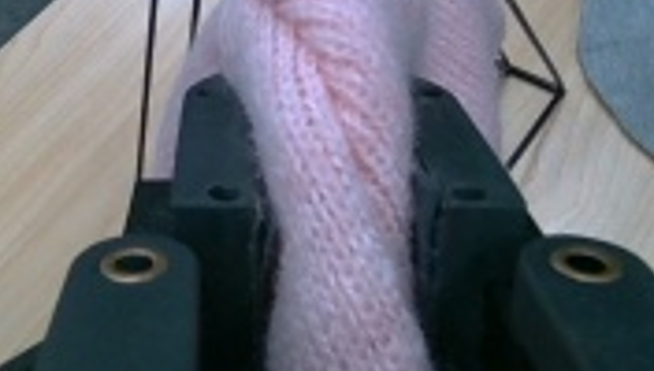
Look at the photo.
1. the camera and the pink beanie at (347,46) more than 2 inches apart?
[A] Yes
[B] No
A
2. How far into the scene is the surface at (202,265), counting from the camera?
[A] 2.1 inches
[B] 1.3 inches
[C] 3.2 inches
C
3. Compare the surface at (614,150) with the surface at (410,346): which one is closer to the camera?
[A] the surface at (614,150)
[B] the surface at (410,346)
B
4. Estimate depth: the surface at (414,146).
[A] 2.6 inches
[B] 3.7 inches
B
5. how far apart the surface at (614,150) and the pink beanie at (347,46)
[A] 8.1 inches
[B] 14.8 inches
B
6. Taking 8.1 inches as the threshold, is the surface at (633,135) beyond it from the camera?
[A] No
[B] Yes
B
7. In the actual world, the surface at (414,146) is how far from the surface at (410,346)?
[A] 0.9 inches
[B] 1.7 inches
A
8. Distance, the surface at (633,135) to the surface at (514,131)?
[A] 2.3 inches
[B] 0.7 inches
[C] 1.3 inches
A
